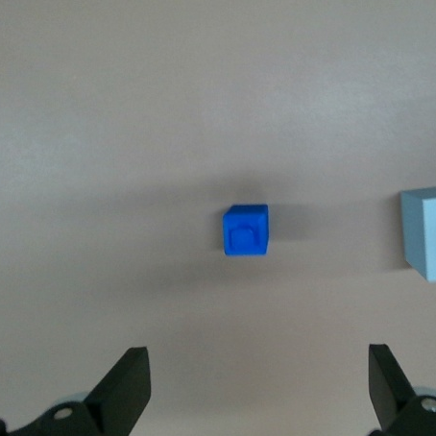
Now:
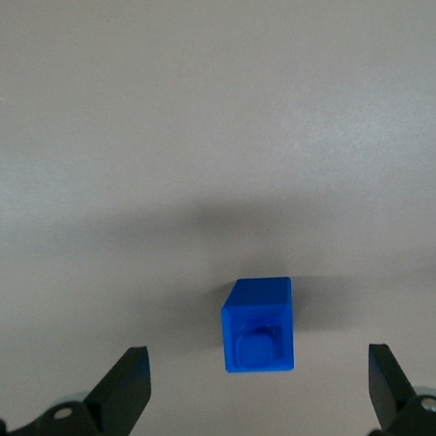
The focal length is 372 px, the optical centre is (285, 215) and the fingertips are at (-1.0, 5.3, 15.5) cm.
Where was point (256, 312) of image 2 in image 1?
[244, 218]
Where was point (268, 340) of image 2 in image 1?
[250, 232]
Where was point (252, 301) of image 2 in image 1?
[241, 211]
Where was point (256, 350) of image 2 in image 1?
[243, 238]
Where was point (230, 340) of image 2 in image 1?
[228, 233]
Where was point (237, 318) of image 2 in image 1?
[232, 221]
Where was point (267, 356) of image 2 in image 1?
[250, 244]
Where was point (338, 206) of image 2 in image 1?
[301, 158]
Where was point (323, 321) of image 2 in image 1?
[288, 234]
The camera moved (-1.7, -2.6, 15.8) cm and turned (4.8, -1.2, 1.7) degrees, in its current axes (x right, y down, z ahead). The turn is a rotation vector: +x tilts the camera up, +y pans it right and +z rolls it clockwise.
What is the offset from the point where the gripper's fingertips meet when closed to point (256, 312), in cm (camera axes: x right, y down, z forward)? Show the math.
Match in image 1: (244, 218)
Lens distortion: small
Without the rotation = (244, 218) rotated by (-4.8, 1.2, -1.7) degrees = (252, 250)
Parallax in y = 250 - 312 = -62 px
Pixels from centre = 250 - 215 = 35 px
Depth = (focal length * move down - pixels from centre * move ahead) / parallax = (372 * (-2.6) - 35 * 15.8) / (-62) = (-967.2 - 553) / (-62) = -1520.2 / (-62) = 24.5 cm
Right of the camera = (x - centre x) * depth / focal length = (256 - 285) * 24.5 / 372 = -1.9 cm
Down from the camera = (y - centre y) * depth / focal length = (312 - 215) * 24.5 / 372 = 6.4 cm
From the fingertips = (right, down, depth) - fingertips = (-1.9, 6.4, 24.5) - (-1.0, 5.3, 15.5) = (-0.9, 1.1, 9.0) cm
Between the fingers? no
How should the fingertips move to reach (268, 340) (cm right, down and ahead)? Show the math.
Match in image 1: (250, 232)
Lens distortion: small
Without the rotation = (250, 232) rotated by (-4.8, 1.2, -1.7) degrees = (259, 264)
Parallax in y = 264 - 340 = -76 px
Pixels from centre = 264 - 215 = 49 px
Depth = (focal length * move down - pixels from centre * move ahead) / parallax = (372 * (-2.6) - 49 * 15.8) / (-76) = (-967.2 - 774.2) / (-76) = -1741.4 / (-76) = 22.9 cm
Right of the camera = (x - centre x) * depth / focal length = (268 - 285) * 22.9 / 372 = -1.0 cm
Down from the camera = (y - centre y) * depth / focal length = (340 - 215) * 22.9 / 372 = 7.7 cm
From the fingertips = (right, down, depth) - fingertips = (-1.0, 7.7, 22.9) - (-1.0, 5.3, 15.5) = (0.0, 2.4, 7.4) cm
Between the fingers? no
